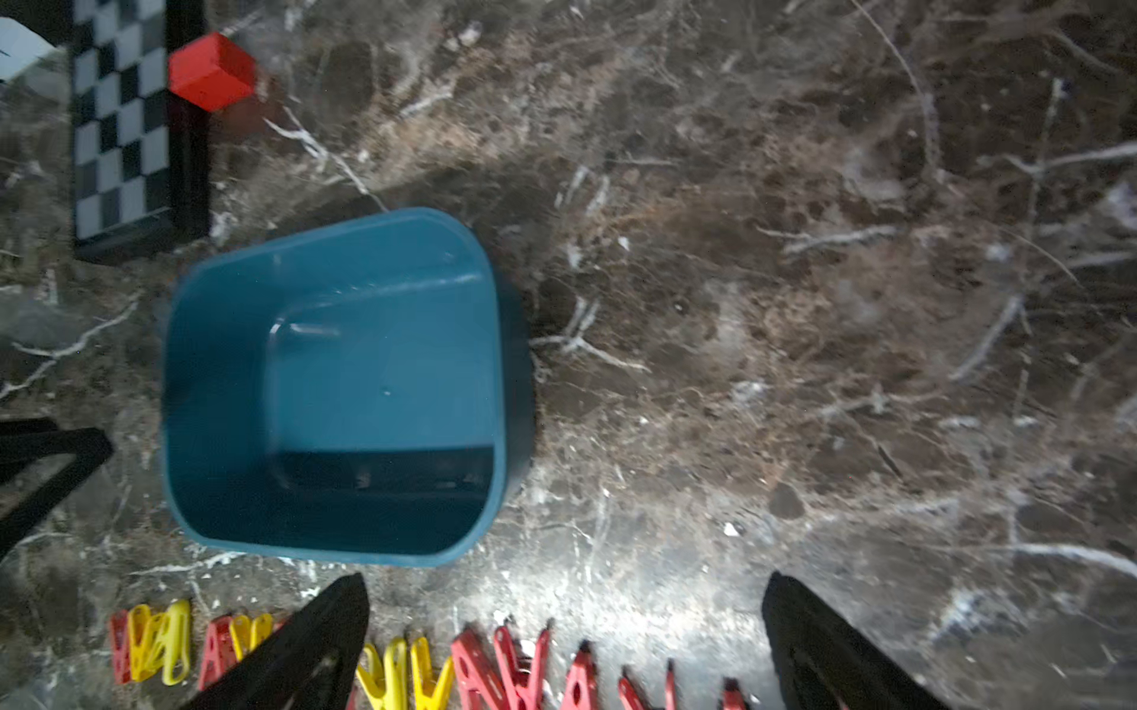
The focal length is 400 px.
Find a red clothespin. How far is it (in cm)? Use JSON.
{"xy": [523, 684], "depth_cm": 23.4}
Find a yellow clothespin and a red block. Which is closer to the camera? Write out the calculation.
Yellow clothespin: pixel (385, 684), depth ≈ 26.7 cm
Red block: pixel (211, 65), depth ≈ 31.1 cm
Compare the depths: 26.7 < 31.1
Answer: yellow clothespin
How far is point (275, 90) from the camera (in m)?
0.329
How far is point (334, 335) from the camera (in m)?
0.296
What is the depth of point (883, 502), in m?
0.190
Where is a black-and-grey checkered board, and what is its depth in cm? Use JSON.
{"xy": [120, 28], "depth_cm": 34.8}
